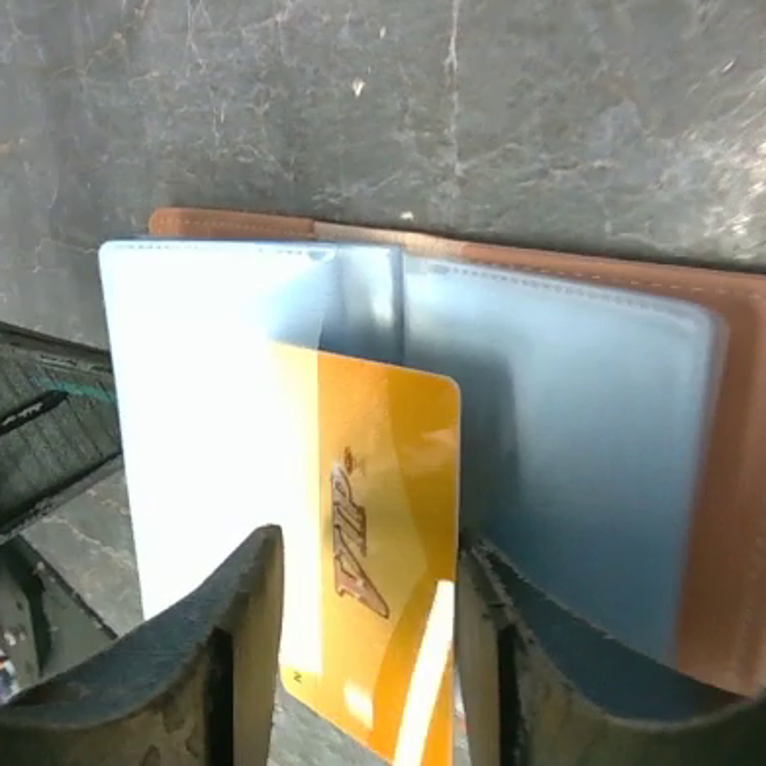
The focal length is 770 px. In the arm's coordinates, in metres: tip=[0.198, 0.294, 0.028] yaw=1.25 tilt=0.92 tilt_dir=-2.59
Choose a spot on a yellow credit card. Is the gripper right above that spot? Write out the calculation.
Yellow credit card: pixel (369, 647)
Going straight down, the gripper lands at: (372, 542)
Offset right in the picture ~ -0.001 m
Offset up in the picture ~ -0.025 m
Picture right, in the arm's axes = (cos(yaw), sin(yaw)) = (cos(1.25), sin(1.25)) = (0.315, 0.949)
Picture up, in the arm's axes = (-sin(yaw), cos(yaw)) = (-0.949, 0.315)
Move = offset right * picture right + offset up * picture up = -0.001 * (0.315, 0.949) + (-0.025) * (-0.949, 0.315) = (0.023, -0.009) m
Target = tip + move = (0.198, 0.294) + (0.023, -0.009) = (0.221, 0.285) m
Distance to move = sqrt(0.023**2 + (-0.009)**2) = 0.025 m
Lined up (within 0.02 m)? 0.025 >= 0.02, so no
